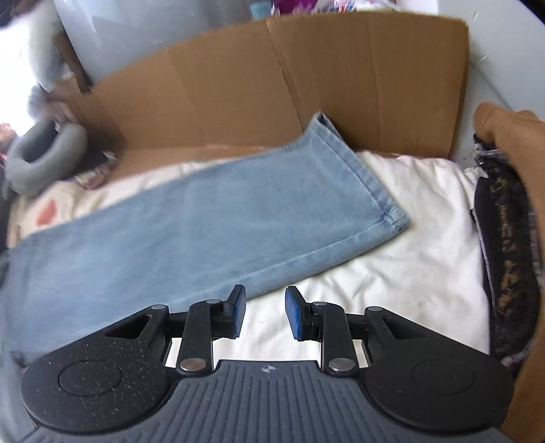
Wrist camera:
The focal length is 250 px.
1. Checking: how far is the spot at pixel (478,290) from my camera right now? Don't use digits.
One hundred seventy-four millimetres
2. How far apart, point to point, are the spot at pixel (117,412) and the spot at pixel (251,249)? Don't use digits.
Two hundred thirty-four millimetres
3. What's the distance to the spot at pixel (98,260) from the camera position? Don't use digits.
Three hundred eighteen millimetres
4. Find the real distance, not the image one, between the spot at pixel (239,430) and the spot at pixel (156,228). Don't use digits.
Three hundred twenty-eight millimetres
5. Depth reading at the spot at pixel (156,228)? Don't use digits.
Three hundred twenty-five millimetres
6. What distance separates the spot at pixel (239,430) from the camera? Don't use digits.
Thirty-six millimetres
7. The spot at pixel (365,83) to the spot at pixel (98,260), how far? Don't use digits.
Four hundred forty-nine millimetres
8. From where the camera is, is the spot at pixel (117,412) the more distant one compared to the spot at pixel (365,83)?
No
